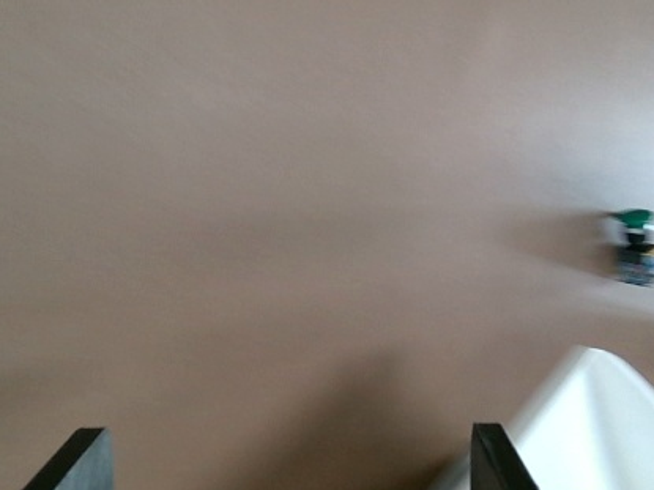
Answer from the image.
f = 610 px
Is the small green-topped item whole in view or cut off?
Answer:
It is partly cut off by the right edge of the photo.
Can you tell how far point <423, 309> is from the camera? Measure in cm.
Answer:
49.5
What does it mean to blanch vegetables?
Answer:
Boil briefly, then chill in ice water.
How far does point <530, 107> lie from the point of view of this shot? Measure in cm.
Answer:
54.4
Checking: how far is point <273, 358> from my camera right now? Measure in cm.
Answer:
41.4
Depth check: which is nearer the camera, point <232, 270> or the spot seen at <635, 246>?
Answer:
point <232, 270>
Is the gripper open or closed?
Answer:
The gripper is open, with its two fingers wide apart.
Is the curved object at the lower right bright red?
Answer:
No, it's white.
